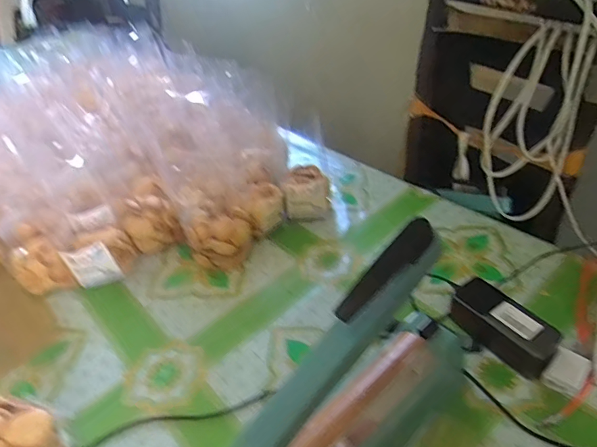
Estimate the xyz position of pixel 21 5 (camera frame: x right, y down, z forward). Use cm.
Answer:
(-116.1, -91.5, 193.5)

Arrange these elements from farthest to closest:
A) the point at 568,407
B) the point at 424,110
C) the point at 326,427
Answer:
the point at 424,110 → the point at 568,407 → the point at 326,427

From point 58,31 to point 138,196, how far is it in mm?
856

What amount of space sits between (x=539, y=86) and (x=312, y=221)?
409mm

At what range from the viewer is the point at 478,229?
734mm

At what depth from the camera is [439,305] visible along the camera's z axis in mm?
628

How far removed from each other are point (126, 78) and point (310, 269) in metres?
0.65

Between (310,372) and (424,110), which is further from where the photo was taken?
(424,110)

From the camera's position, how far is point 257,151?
2.717ft

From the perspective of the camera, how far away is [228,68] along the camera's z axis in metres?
1.02

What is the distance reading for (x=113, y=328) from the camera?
65.3 cm

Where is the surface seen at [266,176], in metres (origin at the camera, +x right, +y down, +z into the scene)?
(-0.057, -0.085, 0.820)

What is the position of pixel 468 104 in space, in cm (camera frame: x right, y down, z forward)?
(31.1, -21.8, 81.0)

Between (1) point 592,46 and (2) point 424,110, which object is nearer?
(1) point 592,46

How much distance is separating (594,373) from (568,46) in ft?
1.34

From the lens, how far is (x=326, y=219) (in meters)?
0.79

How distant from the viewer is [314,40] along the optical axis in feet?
4.95

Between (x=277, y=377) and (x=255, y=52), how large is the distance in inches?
52.69

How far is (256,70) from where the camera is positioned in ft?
5.55

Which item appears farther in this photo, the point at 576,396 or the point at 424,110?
the point at 424,110

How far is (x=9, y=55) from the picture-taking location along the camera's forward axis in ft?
3.87

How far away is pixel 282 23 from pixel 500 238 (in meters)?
1.11

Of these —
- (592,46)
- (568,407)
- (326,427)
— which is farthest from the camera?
(592,46)
